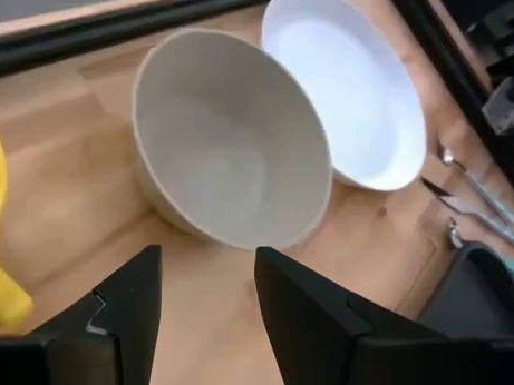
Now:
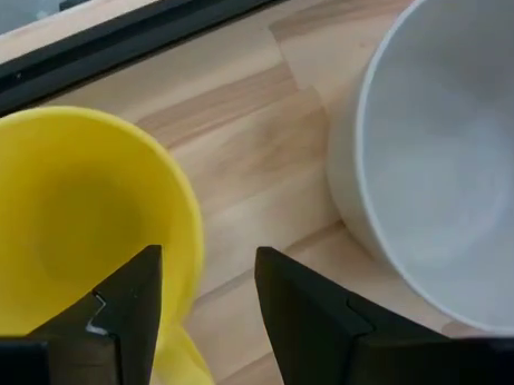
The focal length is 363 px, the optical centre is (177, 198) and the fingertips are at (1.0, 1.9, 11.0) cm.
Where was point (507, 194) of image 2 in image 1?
[265, 179]
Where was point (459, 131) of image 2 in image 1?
[224, 141]
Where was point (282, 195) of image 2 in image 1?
[100, 193]
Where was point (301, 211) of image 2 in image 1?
[118, 205]
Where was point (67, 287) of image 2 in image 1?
out of view
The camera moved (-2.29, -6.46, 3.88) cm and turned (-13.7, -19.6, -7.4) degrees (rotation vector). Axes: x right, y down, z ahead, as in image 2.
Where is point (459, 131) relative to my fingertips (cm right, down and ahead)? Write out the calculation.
In image 1: (224, 141)
Lens distortion: small
With the camera's turn undone = (224, 141) rotated by (13.7, 19.6, 7.4) degrees = (386, 50)
Shift in y = 50 - 131 = -81 px
Pixels from centre = 50 - 198 = -148 px
Depth = (focal length × move down - pixels from centre × move ahead) / shift = (363 × (-6.46) - (-148) × 3.88) / (-81) = (-2344.98 - (-574.24)) / (-81) = -1770.74 / (-81) = 21.9 cm
Right of the camera ≈ 17.3 cm
Down from the camera ≈ -4.1 cm
From the fingertips = (right, down, depth) - fingertips = (17.3, -4.1, 21.9) - (1.0, 1.9, 11.0) = (16.3, -6.0, 10.9) cm
Between the fingers? no
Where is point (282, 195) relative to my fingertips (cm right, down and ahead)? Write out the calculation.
In image 1: (100, 193)
Lens distortion: small
With the camera's turn undone = (100, 193) rotated by (13.7, 19.6, 7.4) degrees = (233, 102)
Shift in y = 102 - 195 = -93 px
Pixels from centre = 102 - 198 = -96 px
Depth = (focal length × move down - pixels from centre × move ahead) / shift = (363 × (-6.46) - (-96) × 3.88) / (-93) = (-2344.98 - (-372.48)) / (-93) = -1972.5 / (-93) = 21.2 cm
Right of the camera = (x - centre x) × depth / focal length = (282 - 177) × 21.2 / 363 = 6.1 cm
Down from the camera = (y - centre y) × depth / focal length = (195 - 198) × 21.2 / 363 = -0.2 cm
From the fingertips = (right, down, depth) - fingertips = (6.1, -0.2, 21.2) - (1.0, 1.9, 11.0) = (5.1, -2.1, 10.2) cm
Between the fingers? no
